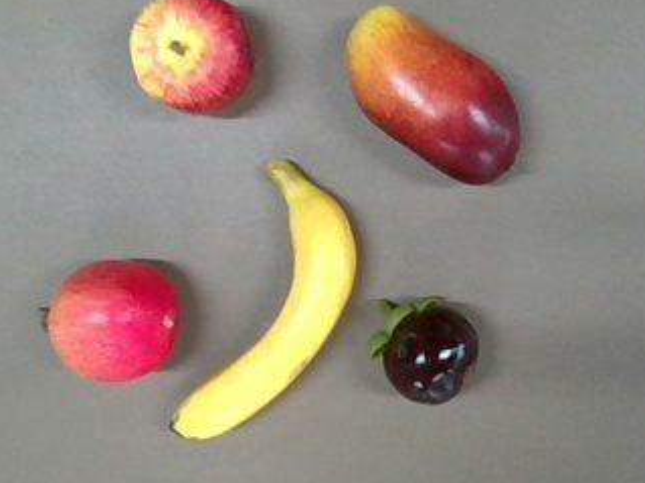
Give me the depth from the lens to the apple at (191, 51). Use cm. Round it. I'd say 44 centimeters.
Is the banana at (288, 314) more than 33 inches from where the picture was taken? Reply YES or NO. NO
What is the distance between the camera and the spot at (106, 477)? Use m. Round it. The spot at (106, 477) sits about 0.54 meters away.
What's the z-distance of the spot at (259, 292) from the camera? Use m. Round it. 0.52 meters or so.
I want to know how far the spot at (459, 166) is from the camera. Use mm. 454 millimeters from the camera.
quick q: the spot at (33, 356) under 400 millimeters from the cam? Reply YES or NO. NO
